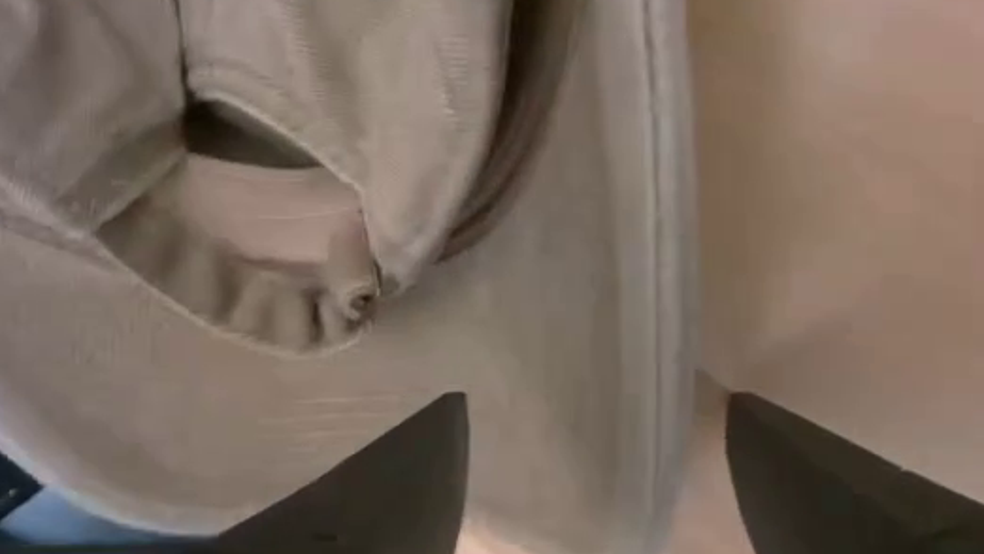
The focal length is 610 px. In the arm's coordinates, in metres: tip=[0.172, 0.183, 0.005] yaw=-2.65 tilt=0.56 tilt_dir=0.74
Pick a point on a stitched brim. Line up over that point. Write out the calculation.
Stitched brim: at (176, 424)
Going straight down, the gripper lands at: (613, 410)
Gap right in the picture ≈ -0.101 m
Gap up in the picture ≈ -0.025 m
Picture right, in the arm's axes = (cos(yaw), sin(yaw)) = (cos(-2.65), sin(-2.65)) = (-0.882, -0.472)
Picture up, in the arm's axes = (-sin(yaw), cos(yaw)) = (0.472, -0.882)
Move = gap right × picture right + gap up × picture up = -0.101 × (-0.882, -0.472) + (-0.025) × (0.472, -0.882) = (0.077, 0.070) m
Goal = tip + move = (0.172, 0.183) + (0.077, 0.070) = (0.249, 0.253) m
Length of the move = √(0.077² + 0.070²) = 0.104 m
Lined up before moving (within 0.02 m)? 0.104 ≥ 0.02, so no
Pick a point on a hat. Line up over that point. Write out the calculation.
Hat: at (321, 198)
Going straight down, the gripper lands at: (613, 410)
Gap right in the picture ≈ -0.067 m
Gap up in the picture ≈ 0.029 m
Picture right, in the arm's axes = (cos(yaw), sin(yaw)) = (cos(-2.65), sin(-2.65)) = (-0.882, -0.472)
Picture up, in the arm's axes = (-sin(yaw), cos(yaw)) = (0.472, -0.882)
Move = gap right × picture right + gap up × picture up = -0.067 × (-0.882, -0.472) + 0.029 × (0.472, -0.882) = (0.073, 0.006) m
Goal = tip + move = (0.172, 0.183) + (0.073, 0.006) = (0.245, 0.189) m
Length of the move = √(0.073² + 0.006²) = 0.073 m
Lined up before moving (within 0.02 m)? 0.073 ≥ 0.02, so no
